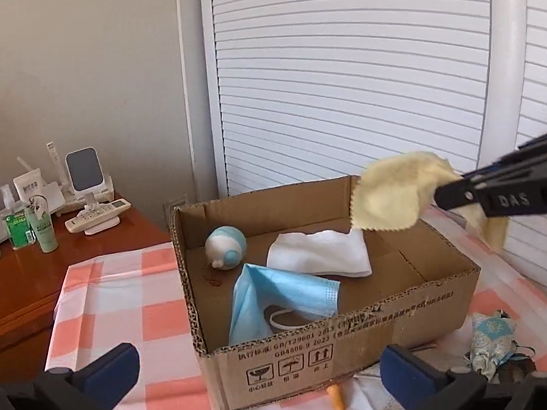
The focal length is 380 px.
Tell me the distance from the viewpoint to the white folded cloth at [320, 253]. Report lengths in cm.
I'd estimate 41.0 cm.
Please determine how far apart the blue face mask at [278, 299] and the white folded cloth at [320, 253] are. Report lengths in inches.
Estimated: 3.8 in.
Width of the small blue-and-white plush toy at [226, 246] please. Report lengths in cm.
Around 4.5 cm across.
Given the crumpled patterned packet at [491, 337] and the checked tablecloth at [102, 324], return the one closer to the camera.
Closer: the crumpled patterned packet
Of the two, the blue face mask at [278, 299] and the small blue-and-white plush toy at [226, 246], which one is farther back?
The small blue-and-white plush toy, it's more distant.
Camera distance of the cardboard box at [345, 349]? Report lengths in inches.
It's about 10.9 in away.
